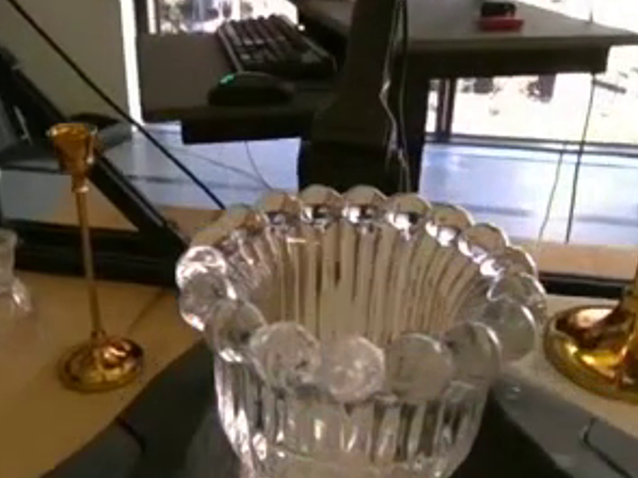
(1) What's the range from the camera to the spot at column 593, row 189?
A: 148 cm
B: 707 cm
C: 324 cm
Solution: C
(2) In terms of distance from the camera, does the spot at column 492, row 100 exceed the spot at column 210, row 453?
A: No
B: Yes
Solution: B
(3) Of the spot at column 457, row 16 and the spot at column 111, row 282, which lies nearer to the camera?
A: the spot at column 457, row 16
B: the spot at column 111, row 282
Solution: B
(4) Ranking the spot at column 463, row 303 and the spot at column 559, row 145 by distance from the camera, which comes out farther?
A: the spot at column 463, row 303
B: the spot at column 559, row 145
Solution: B
